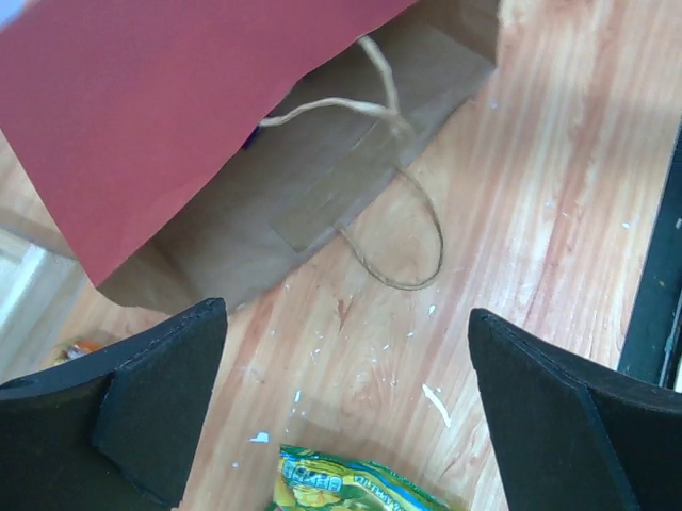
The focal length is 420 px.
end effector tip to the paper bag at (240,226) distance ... 24 cm
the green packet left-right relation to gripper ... left
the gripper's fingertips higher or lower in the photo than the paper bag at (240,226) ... lower
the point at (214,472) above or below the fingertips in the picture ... below
